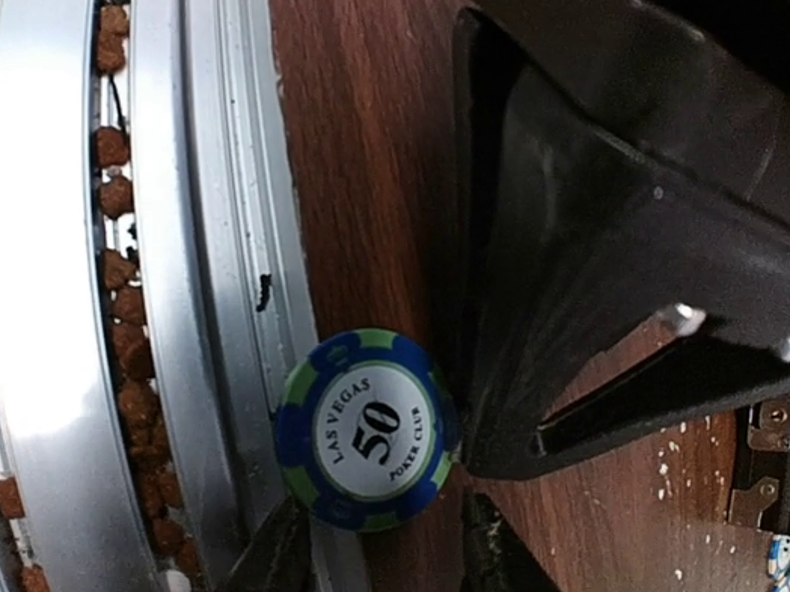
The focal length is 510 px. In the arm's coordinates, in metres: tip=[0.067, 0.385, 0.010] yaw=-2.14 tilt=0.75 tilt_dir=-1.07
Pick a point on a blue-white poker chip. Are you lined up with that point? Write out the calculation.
Blue-white poker chip: pixel (367, 433)
Going straight down, the gripper lands at: (385, 518)
Offset right in the picture: about -0.005 m
Offset up in the picture: about 0.019 m
Picture right, in the arm's axes = (cos(yaw), sin(yaw)) = (cos(-2.14), sin(-2.14)) = (-0.539, -0.842)
Picture up, in the arm's axes = (-sin(yaw), cos(yaw)) = (0.842, -0.539)
Move = offset right * picture right + offset up * picture up = -0.005 * (-0.539, -0.842) + 0.019 * (0.842, -0.539) = (0.019, -0.006) m
Goal = tip + move = (0.067, 0.385) + (0.019, -0.006) = (0.086, 0.379) m
Length of the move = sqrt(0.019^2 + (-0.006)^2) = 0.01992 m
Lined up (within 0.02 m)? 0.01992 < 0.02, so yes
